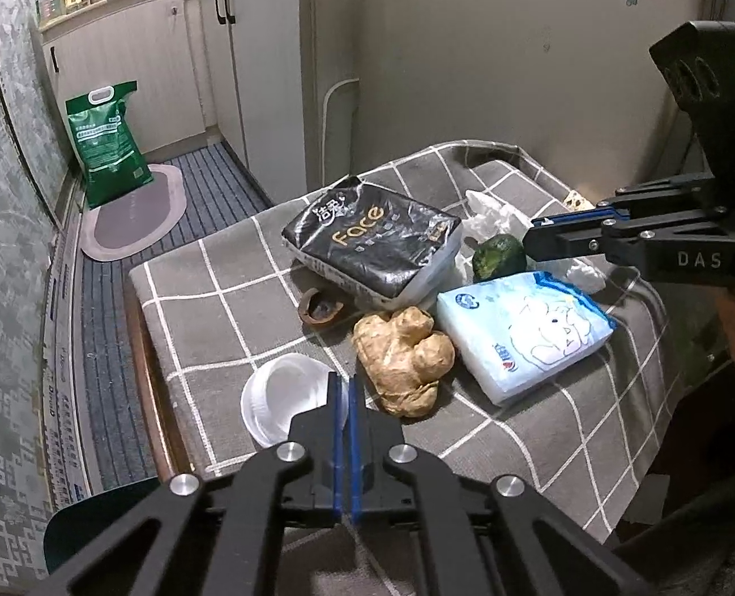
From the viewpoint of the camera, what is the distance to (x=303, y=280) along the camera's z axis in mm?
176

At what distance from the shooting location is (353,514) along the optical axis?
67mm

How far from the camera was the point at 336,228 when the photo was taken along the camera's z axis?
16.4cm

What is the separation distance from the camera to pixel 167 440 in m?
0.108

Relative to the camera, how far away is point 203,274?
0.163 metres

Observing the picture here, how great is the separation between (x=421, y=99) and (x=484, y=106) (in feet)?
0.330

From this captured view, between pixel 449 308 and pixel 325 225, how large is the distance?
0.072 m

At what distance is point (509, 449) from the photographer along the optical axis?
0.109 m

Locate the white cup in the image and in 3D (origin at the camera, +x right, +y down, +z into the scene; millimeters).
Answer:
[286, 399], at (-31, 39, 126)

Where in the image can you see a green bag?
[106,142]

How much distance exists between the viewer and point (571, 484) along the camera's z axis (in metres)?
0.114

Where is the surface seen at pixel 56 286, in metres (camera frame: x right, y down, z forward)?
(-0.731, -0.026, 0.578)

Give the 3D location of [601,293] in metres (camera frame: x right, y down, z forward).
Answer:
(0.138, -0.002, 0.172)

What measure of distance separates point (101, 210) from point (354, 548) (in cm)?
129.5

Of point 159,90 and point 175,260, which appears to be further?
point 159,90

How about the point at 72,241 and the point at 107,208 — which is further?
the point at 107,208

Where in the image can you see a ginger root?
(404, 356)

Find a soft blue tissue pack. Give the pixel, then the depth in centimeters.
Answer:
(524, 333), 12.8 centimeters

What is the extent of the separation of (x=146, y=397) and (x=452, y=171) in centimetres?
22.0

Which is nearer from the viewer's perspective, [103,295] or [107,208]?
[103,295]

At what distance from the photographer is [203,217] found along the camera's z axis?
909mm

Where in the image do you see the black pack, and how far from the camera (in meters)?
(370, 240), 0.156 meters

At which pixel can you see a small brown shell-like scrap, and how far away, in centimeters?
(320,309), 16.0 centimeters
